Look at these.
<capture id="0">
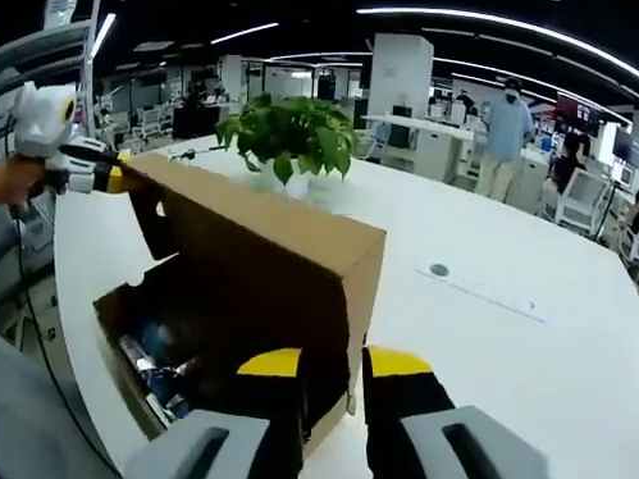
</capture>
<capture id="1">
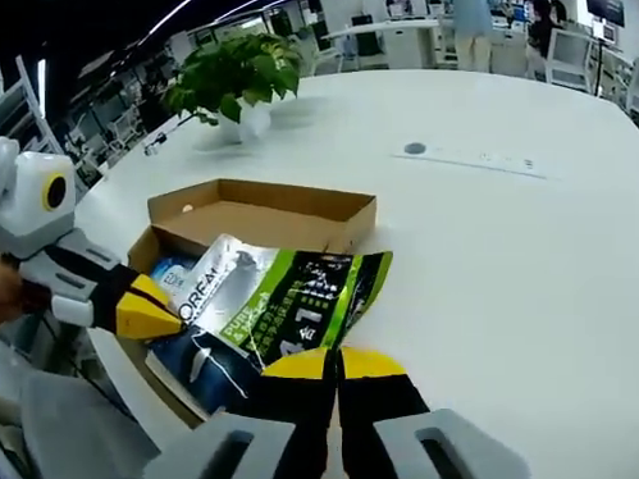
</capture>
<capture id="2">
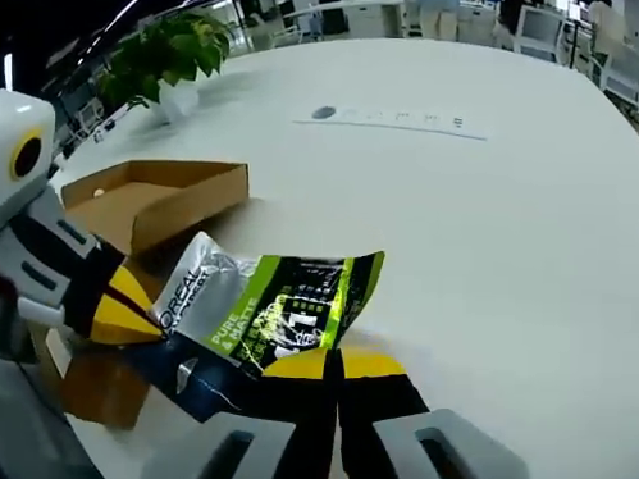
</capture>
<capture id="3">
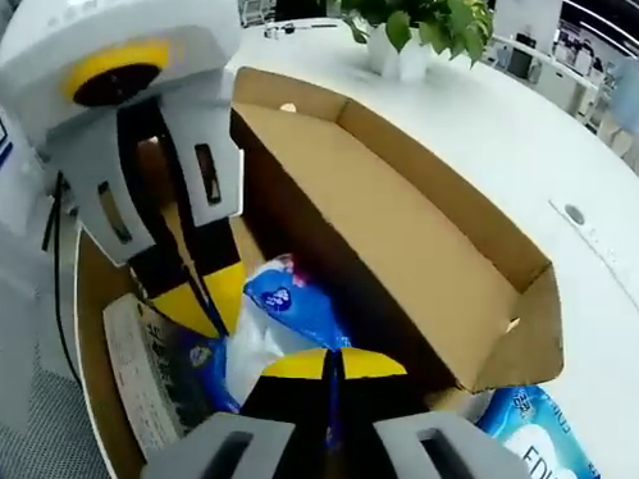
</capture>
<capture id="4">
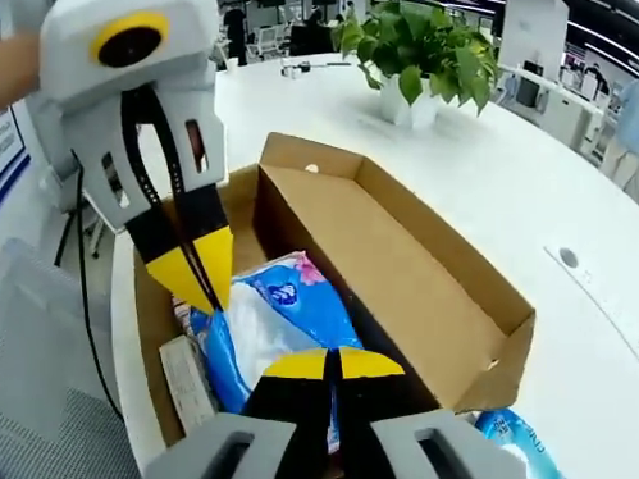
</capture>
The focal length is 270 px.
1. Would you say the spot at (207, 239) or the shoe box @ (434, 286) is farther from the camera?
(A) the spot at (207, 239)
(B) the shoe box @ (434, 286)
B
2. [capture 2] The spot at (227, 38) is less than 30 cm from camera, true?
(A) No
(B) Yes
A
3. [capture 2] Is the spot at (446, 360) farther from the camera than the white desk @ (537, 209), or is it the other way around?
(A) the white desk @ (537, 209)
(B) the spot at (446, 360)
A
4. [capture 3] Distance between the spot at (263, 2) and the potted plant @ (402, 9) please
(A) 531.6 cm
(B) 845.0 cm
A
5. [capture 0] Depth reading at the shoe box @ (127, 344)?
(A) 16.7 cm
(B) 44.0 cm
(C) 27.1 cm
C
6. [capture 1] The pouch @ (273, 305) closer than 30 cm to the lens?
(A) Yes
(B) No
A
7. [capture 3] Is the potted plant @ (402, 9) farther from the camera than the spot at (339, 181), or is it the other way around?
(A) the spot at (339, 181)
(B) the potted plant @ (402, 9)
B
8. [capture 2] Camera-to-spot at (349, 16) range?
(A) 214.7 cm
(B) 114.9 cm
A
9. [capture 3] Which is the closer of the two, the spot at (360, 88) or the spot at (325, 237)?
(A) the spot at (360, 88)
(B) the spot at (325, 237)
B
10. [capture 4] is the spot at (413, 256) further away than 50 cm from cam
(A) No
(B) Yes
A
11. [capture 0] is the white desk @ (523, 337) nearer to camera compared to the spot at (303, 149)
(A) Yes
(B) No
A
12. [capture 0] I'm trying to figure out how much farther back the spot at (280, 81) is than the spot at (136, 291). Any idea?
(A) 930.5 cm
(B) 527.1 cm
B
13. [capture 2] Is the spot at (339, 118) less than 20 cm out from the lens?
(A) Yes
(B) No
B
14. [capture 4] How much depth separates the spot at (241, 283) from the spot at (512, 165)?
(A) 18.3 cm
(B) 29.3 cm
B
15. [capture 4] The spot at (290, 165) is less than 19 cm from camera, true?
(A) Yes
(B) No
B
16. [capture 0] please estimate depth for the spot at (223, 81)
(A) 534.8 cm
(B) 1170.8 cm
A
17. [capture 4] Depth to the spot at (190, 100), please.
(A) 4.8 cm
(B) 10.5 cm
B
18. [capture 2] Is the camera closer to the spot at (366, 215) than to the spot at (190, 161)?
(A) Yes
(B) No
A
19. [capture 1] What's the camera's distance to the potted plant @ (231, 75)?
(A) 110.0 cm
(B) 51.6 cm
B
